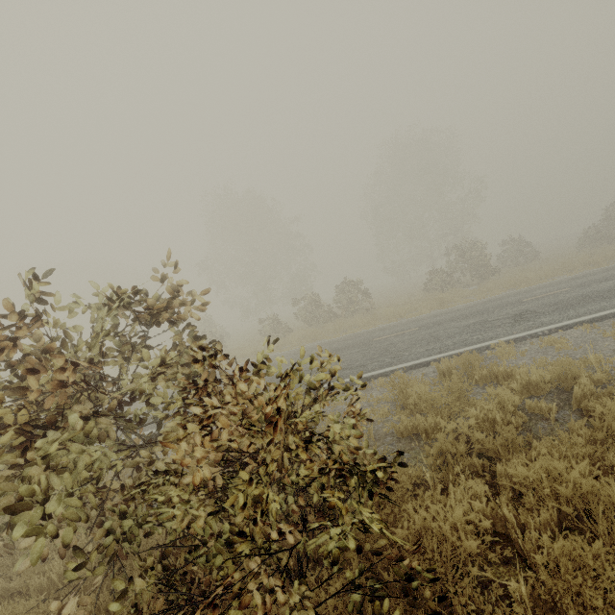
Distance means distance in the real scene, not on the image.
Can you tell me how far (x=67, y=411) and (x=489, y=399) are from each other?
571 cm

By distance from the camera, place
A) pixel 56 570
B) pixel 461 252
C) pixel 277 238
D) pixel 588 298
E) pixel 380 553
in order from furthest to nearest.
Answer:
pixel 277 238, pixel 461 252, pixel 588 298, pixel 56 570, pixel 380 553

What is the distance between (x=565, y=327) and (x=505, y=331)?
1303mm

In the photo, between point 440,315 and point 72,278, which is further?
point 72,278

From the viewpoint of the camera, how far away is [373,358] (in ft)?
30.8

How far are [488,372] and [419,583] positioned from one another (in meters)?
4.83

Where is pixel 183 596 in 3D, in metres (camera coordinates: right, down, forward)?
(-1.02, 2.37, 2.52)

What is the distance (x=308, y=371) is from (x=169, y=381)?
6.73 m

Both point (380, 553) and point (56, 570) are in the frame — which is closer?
point (380, 553)

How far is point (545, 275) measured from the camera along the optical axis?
676 inches

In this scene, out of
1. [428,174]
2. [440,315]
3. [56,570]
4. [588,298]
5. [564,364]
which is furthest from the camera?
[428,174]

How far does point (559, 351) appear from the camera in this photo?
22.2 ft

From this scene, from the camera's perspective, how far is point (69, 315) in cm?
370

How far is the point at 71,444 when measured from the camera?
9.07ft

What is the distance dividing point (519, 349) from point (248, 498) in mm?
7809

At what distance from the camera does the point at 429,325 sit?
1180cm

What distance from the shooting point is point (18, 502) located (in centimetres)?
221

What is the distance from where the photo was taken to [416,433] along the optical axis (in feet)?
16.6

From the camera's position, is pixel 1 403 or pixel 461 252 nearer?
pixel 1 403

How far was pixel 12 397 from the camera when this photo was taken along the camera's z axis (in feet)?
11.8

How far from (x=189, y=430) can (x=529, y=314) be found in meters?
10.9
